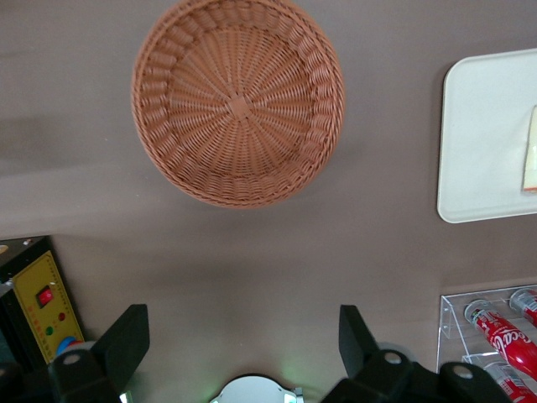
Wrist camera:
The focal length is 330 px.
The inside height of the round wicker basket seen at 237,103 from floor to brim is 5 cm.
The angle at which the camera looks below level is 71 deg.
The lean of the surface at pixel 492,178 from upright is 90 deg.
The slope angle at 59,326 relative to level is 89 deg.
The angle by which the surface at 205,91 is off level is 1 deg.
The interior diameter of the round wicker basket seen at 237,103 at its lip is 28 cm.
